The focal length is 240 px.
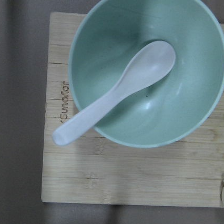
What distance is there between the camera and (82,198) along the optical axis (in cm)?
31.2

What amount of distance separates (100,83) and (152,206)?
0.188m

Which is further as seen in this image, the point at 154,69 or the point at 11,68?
the point at 11,68

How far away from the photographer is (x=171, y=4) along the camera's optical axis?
213 mm

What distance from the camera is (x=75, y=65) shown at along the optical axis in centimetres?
20.7

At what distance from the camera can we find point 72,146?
1.006 feet

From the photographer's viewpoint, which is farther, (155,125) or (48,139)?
(48,139)

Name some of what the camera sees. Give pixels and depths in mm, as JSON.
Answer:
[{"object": "mint bowl", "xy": [194, 83], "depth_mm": 240}, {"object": "wooden board", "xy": [137, 178], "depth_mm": 319}]

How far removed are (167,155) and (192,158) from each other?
0.034 metres

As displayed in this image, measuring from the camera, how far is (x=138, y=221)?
1.081 ft

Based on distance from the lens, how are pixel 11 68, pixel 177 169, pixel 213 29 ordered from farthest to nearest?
pixel 177 169 → pixel 11 68 → pixel 213 29

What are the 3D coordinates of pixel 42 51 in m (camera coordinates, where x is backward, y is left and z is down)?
(-0.306, 0.089, -0.077)

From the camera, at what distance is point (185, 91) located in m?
0.246

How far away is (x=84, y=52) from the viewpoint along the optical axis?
8.51 inches

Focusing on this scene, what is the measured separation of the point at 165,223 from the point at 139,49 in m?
0.233

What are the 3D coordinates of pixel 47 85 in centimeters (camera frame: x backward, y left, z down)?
(-29.9, 8.1, -3.3)

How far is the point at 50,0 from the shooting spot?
0.996ft

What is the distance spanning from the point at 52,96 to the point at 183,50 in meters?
0.161
